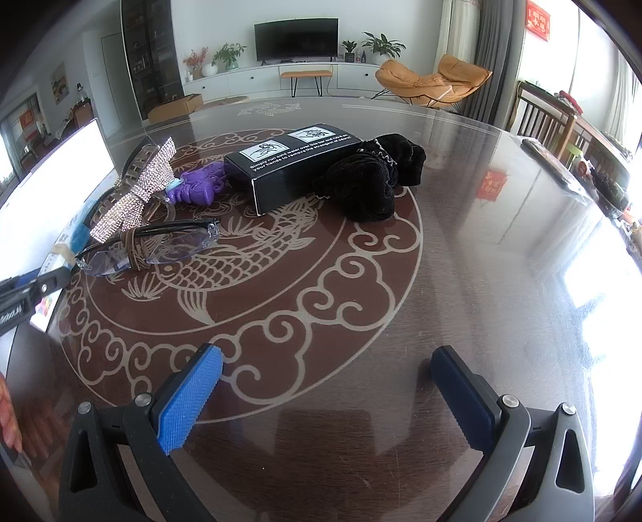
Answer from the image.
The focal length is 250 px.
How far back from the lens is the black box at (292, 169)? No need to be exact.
The depth is 179 mm.
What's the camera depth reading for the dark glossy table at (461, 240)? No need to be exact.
Roughly 180 mm from the viewpoint.
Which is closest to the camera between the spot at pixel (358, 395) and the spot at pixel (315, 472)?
The spot at pixel (315, 472) is in front.
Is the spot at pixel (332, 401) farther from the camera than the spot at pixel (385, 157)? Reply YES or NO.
NO
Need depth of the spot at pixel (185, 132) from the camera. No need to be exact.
It's 352 mm away.
